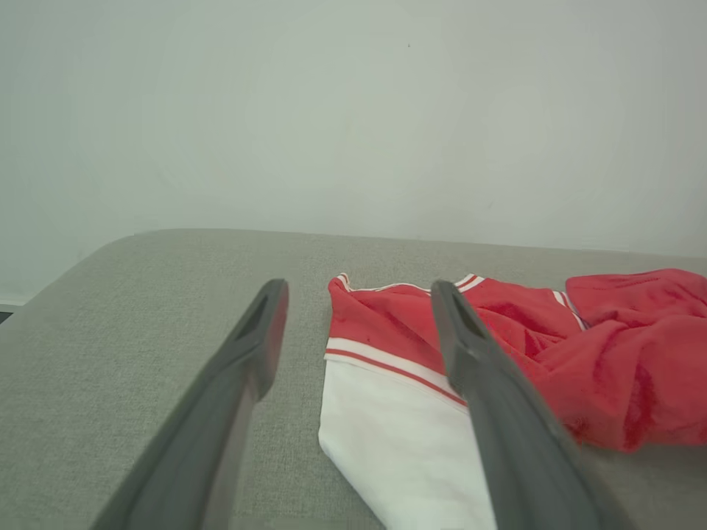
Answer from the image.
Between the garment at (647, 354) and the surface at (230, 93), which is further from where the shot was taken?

the surface at (230, 93)

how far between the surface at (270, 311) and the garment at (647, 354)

0.233 meters

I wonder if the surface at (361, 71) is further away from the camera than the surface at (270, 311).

yes

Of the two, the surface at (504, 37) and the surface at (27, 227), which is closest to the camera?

the surface at (504, 37)

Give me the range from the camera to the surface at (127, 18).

0.521 meters

